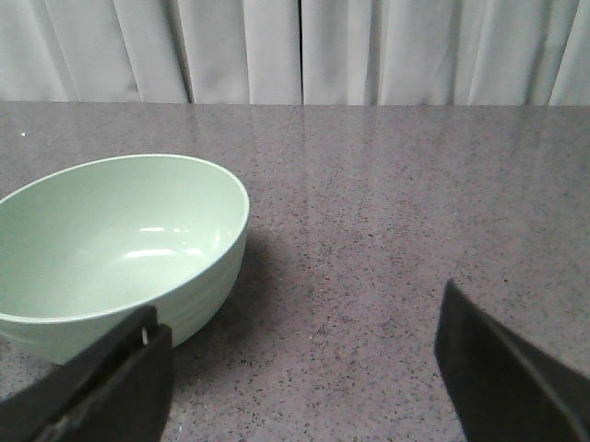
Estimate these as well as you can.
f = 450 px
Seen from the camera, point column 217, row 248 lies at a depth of 40.2 centimeters.
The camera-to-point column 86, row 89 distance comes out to 80.4 centimeters.
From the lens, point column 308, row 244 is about 45.0 centimeters away.
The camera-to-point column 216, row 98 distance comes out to 78.9 centimeters.
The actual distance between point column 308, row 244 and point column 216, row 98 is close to 43.5 centimeters.
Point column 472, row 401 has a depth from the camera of 9.6 centimeters.
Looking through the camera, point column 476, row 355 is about 9.3 centimeters away.
